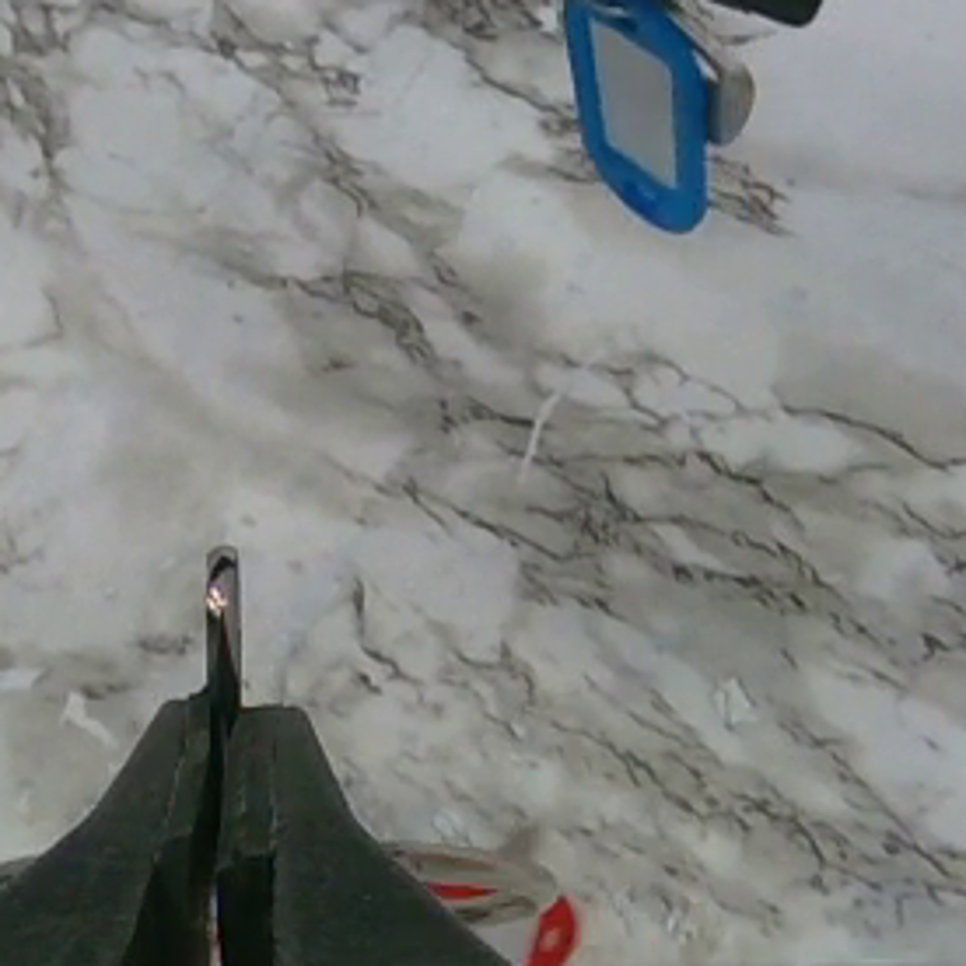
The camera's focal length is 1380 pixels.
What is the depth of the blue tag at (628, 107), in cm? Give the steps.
Real size: about 1.7 cm
Endpoints: (579, 116), (710, 94)
Size in the image = sqrt((710 - 579)^2 + (116 - 94)^2) = 133 px
Distance from the camera = focal length * real size / size in the image = 1380 * 1.7 / 133 = 17.6 cm
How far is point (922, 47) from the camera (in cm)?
33.4
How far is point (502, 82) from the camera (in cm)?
36.8
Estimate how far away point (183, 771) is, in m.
0.118
